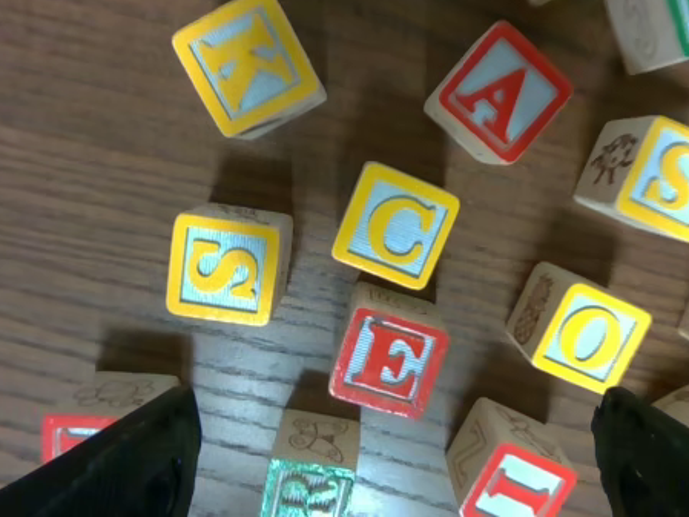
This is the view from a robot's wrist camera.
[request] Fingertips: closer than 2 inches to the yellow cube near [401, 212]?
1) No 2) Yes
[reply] 1)
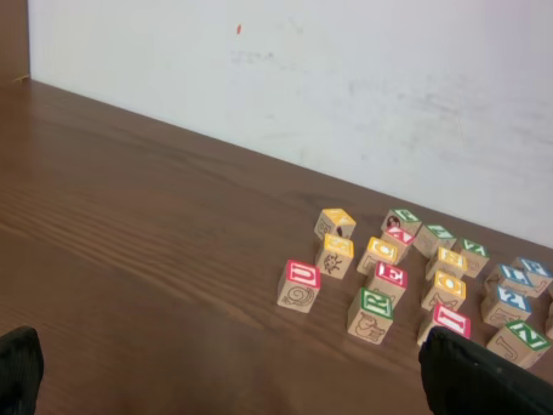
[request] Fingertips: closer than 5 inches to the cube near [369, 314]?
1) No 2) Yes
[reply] 1)
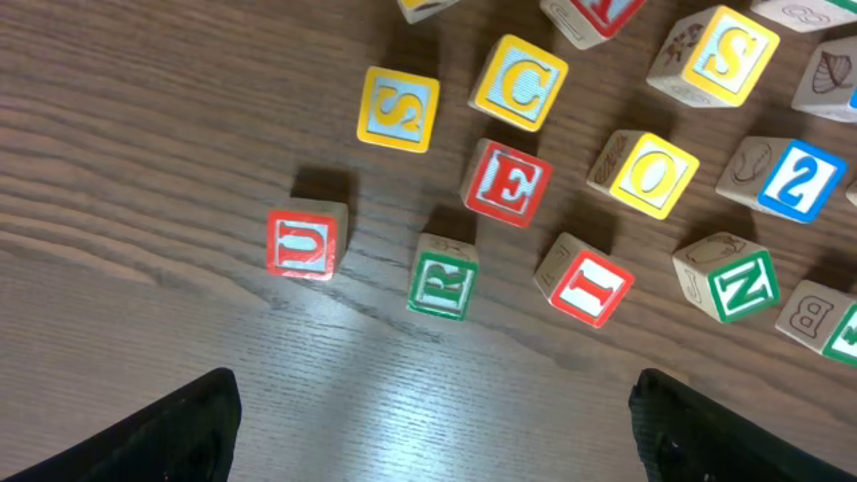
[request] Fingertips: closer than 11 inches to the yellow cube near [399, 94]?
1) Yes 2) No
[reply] 1)
